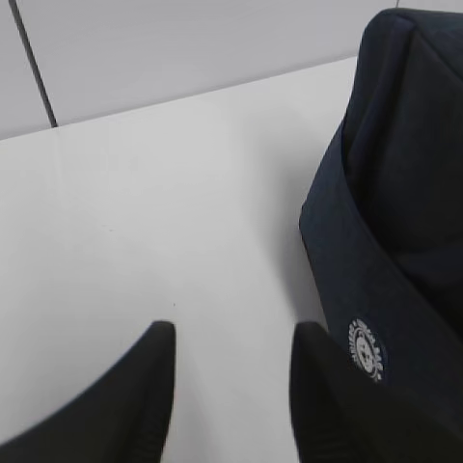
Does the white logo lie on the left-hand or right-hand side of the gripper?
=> Right.
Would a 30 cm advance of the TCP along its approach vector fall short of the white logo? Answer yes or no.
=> No.
